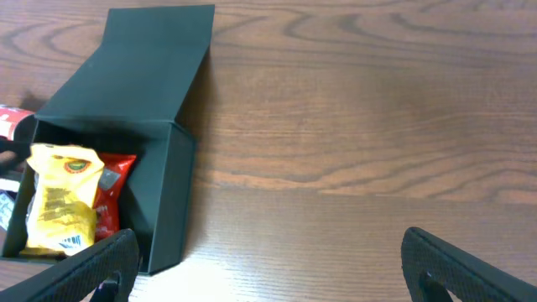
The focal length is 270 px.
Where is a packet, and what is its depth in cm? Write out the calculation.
Location: (68, 164)
Opposite edges: (58, 251), (66, 146)
Size in the image = √((66 - 58)² + (251 - 146)²) = 105 px
Real size ≈ 12.7 cm
Depth = focal length × real size / size in the image = 270 × 12.7 / 105 = 32.7 cm
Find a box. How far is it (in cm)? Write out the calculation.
Location: (111, 111)
Opposite edges: (38, 121), (194, 141)
Size in the image = √((194 - 38)² + (141 - 121)²) = 157 px
Real size ≈ 20.8 cm
Depth = focal length × real size / size in the image = 270 × 20.8 / 157 = 35.8 cm
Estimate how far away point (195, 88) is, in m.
0.436
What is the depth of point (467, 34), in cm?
40.3
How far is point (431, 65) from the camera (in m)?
0.398
